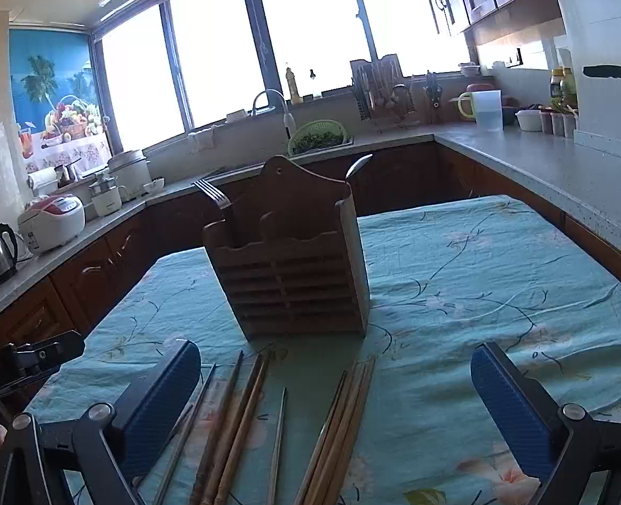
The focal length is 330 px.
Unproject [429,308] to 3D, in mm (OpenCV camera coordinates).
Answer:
(128, 61, 334)

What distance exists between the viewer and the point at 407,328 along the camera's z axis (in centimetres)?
31.5

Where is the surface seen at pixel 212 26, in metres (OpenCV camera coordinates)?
(-0.700, -1.523, 1.754)

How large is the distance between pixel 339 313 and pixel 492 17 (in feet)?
4.16

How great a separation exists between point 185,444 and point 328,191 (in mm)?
282

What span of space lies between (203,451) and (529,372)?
27.9cm

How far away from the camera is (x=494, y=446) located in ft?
0.55

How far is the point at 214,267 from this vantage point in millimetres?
334

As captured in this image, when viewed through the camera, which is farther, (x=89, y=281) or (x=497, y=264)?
(x=89, y=281)

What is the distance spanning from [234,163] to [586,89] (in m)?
1.83

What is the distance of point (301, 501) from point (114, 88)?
2.76 meters

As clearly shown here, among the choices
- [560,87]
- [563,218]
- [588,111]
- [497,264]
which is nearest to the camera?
[497,264]

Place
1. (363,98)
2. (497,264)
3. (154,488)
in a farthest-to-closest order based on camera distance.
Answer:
(363,98)
(497,264)
(154,488)

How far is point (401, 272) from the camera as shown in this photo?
41.6cm

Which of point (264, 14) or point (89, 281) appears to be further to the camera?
point (264, 14)

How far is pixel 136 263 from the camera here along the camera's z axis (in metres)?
1.41

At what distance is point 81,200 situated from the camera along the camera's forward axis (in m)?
1.58

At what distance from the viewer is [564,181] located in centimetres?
42.3

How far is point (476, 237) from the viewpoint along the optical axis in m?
0.44

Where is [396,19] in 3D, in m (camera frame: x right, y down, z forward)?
(0.509, -1.457, 1.604)

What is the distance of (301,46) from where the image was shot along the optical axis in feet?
5.77

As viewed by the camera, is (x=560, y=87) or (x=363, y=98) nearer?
(x=560, y=87)

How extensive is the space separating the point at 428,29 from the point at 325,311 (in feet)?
6.65
